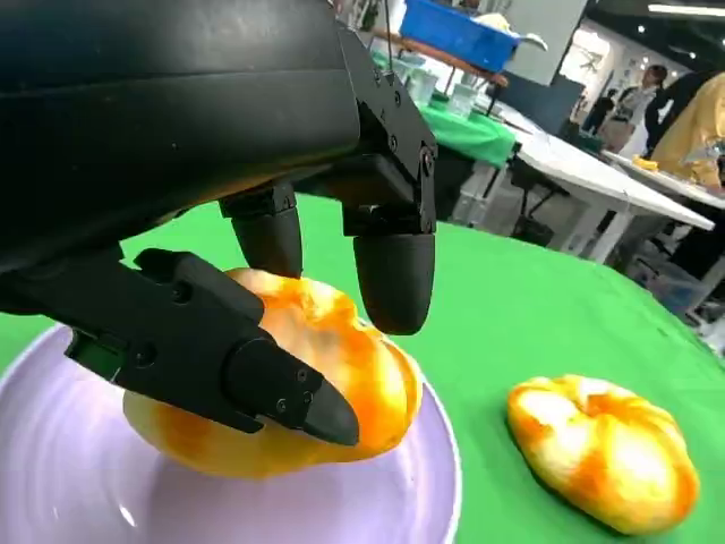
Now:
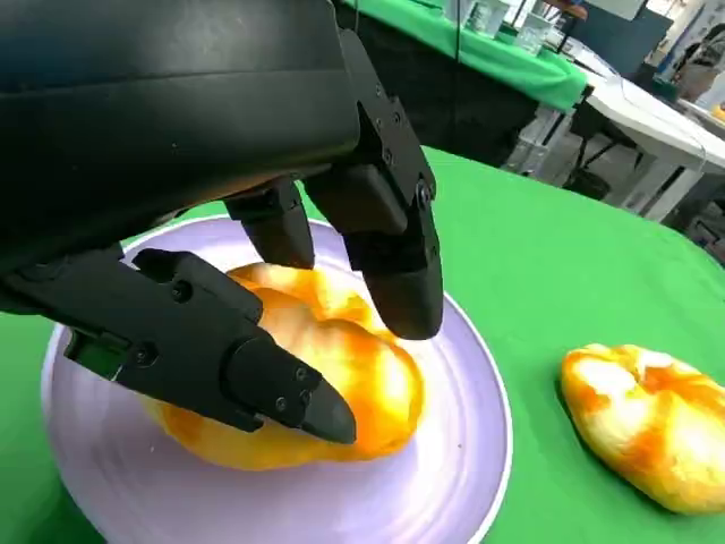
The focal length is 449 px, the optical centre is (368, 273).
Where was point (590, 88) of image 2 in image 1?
[519, 145]
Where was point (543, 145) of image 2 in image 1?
[483, 198]
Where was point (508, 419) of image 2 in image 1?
[455, 456]
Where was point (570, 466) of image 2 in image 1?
[524, 499]
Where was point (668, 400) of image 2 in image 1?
[606, 423]
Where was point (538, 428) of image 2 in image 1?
[490, 465]
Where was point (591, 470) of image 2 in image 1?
[545, 502]
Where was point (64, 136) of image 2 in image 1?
on the gripper
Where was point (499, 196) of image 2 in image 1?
[441, 247]
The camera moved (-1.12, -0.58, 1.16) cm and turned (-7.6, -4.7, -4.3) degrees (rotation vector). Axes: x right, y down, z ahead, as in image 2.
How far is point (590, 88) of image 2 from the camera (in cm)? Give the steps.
Same point in image 1: (519, 145)
Lens distortion: small
Without the rotation = (519, 145) rotated by (7.6, 4.7, 4.3) degrees = (582, 86)
Parallax in x = 582 - 590 = -8 px, too small to triangulate
Depth by eye ≈ 83.9 cm
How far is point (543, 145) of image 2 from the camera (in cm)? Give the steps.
Same point in image 1: (483, 198)
Lens distortion: small
Without the rotation = (483, 198) rotated by (7.6, 4.7, 4.3) degrees = (535, 143)
Parallax in x = 535 - 543 = -8 px, too small to triangulate
Depth by eye ≈ 89.8 cm
